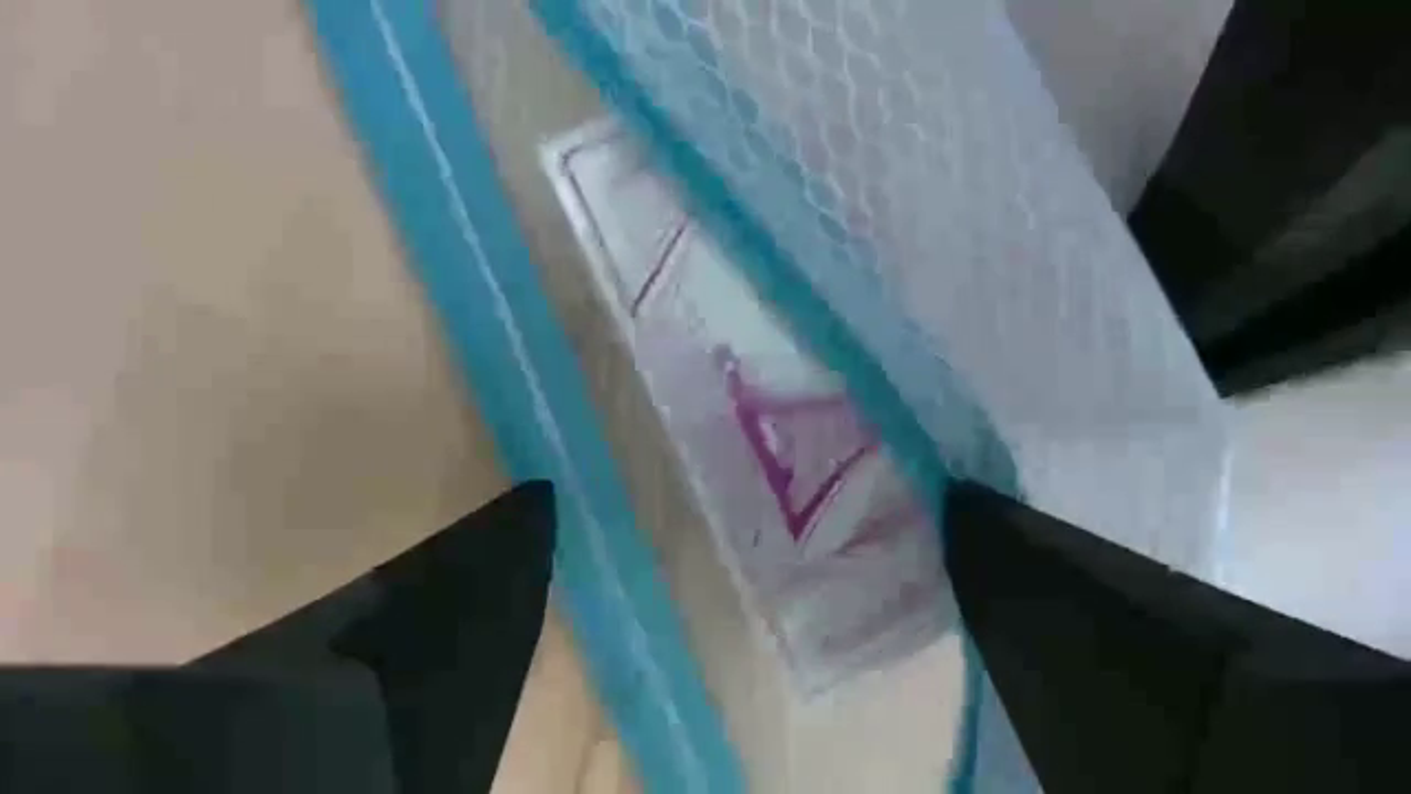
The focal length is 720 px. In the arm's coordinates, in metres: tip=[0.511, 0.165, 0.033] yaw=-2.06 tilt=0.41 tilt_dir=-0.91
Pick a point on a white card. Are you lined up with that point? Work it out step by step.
White card: at (759, 477)
Going straight down, the gripper lands at: (753, 509)
Offset right in the image ≈ 0.001 m
Offset up in the image ≈ 0.006 m
Image right, in the arm's axes = (cos(yaw), sin(yaw)) = (cos(-2.06), sin(-2.06)) = (-0.470, -0.883)
Image up, in the arm's axes = (-sin(yaw), cos(yaw)) = (0.883, -0.470)
Move = offset right · image right + offset up · image up = 0.001 · (-0.470, -0.883) + 0.006 · (0.883, -0.470) = (0.005, -0.004) m
New position = tip + move = (0.511, 0.165) + (0.005, -0.004) = (0.516, 0.161) m
Distance to move = √(0.005² + (-0.004)²) = 0.006 m
Lined up (within 0.02 m)? 0.006 < 0.02, so yes
